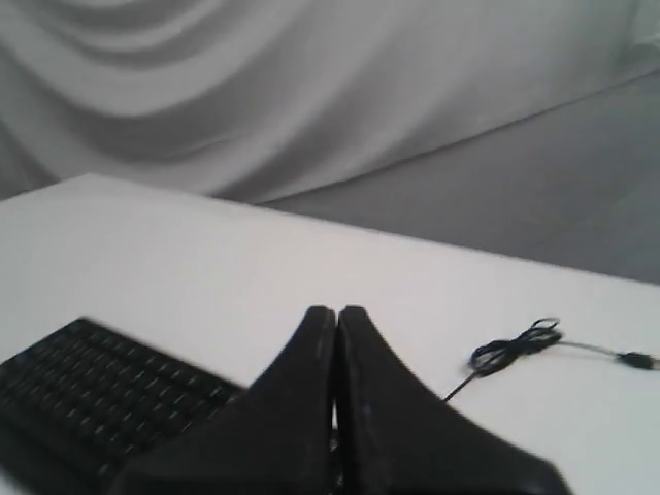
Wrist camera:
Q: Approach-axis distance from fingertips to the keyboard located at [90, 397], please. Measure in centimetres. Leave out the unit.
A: 25.6
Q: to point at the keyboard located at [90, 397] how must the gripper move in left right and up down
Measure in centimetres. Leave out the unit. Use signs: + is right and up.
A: (-20.0, -21.2)
